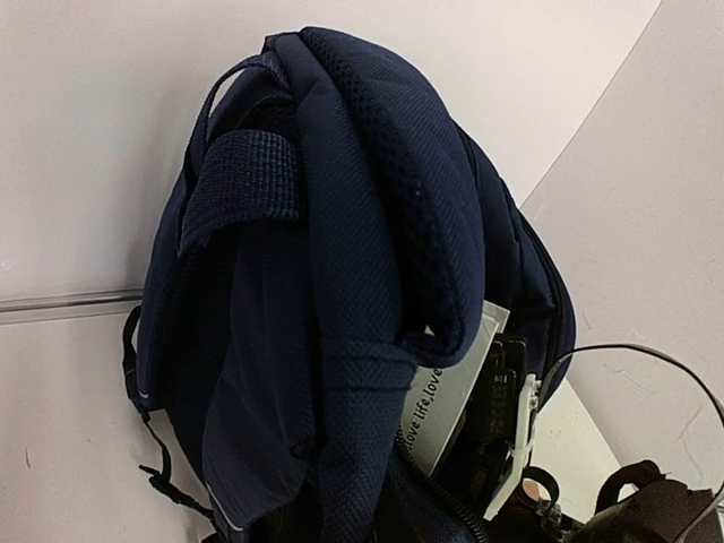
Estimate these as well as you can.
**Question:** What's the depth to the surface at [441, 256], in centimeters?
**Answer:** 7.4cm

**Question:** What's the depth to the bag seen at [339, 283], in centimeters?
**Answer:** 7.4cm

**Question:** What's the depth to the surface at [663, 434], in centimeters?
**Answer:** 57.1cm

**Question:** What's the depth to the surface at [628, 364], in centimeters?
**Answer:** 65.4cm

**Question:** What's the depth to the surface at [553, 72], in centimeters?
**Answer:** 54.9cm

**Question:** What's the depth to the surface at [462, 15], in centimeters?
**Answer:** 40.5cm

